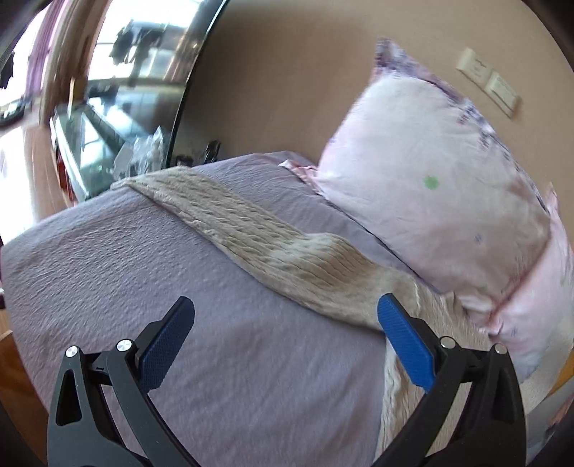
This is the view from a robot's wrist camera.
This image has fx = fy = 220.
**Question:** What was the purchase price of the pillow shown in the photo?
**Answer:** The photo cannot show this.

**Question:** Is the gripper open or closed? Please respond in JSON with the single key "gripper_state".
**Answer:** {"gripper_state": "open"}

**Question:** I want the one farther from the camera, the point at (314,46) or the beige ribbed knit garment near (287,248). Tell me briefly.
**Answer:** The point at (314,46), by depth.

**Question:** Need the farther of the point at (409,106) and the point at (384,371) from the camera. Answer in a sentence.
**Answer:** The farther one is the point at (409,106).

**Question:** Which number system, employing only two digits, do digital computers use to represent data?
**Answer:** The binary system

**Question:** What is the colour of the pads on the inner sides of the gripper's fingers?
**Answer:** Blue

